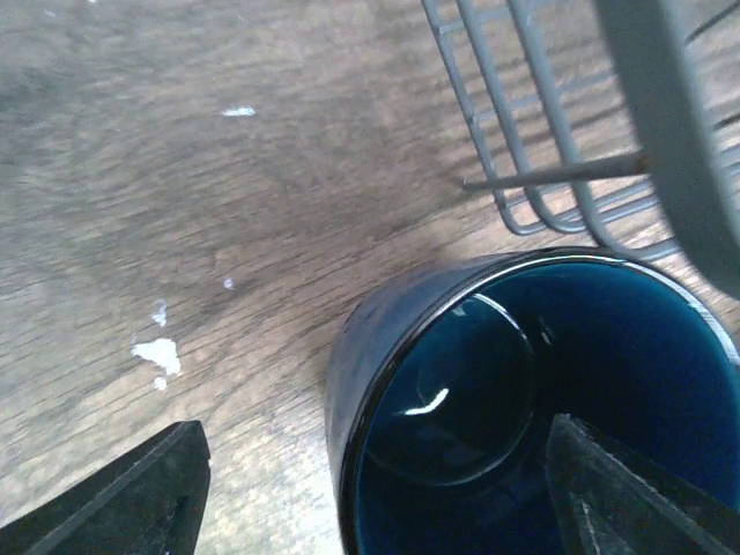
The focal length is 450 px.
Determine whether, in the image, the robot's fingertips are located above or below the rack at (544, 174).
below

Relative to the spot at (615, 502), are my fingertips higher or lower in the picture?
higher

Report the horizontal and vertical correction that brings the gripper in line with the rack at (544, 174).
3.8 centimeters to the right; 5.1 centimeters up

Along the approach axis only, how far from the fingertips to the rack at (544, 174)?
3.1 centimeters

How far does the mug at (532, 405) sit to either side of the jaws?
5.7 centimeters to the right

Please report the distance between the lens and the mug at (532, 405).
16.5 centimeters

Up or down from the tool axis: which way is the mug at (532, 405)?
down

